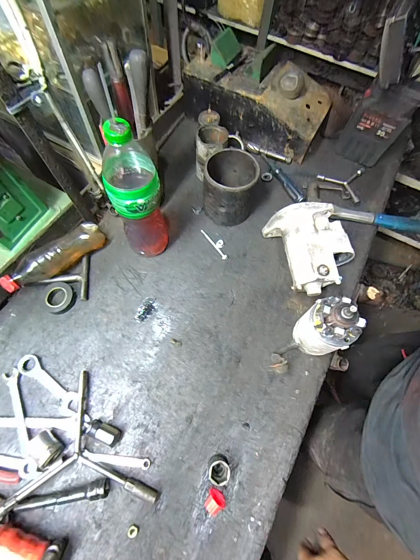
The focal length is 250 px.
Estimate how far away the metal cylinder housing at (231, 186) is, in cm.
54.1
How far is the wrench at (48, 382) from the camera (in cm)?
42.5
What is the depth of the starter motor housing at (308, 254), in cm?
49.8
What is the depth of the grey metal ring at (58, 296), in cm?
47.5
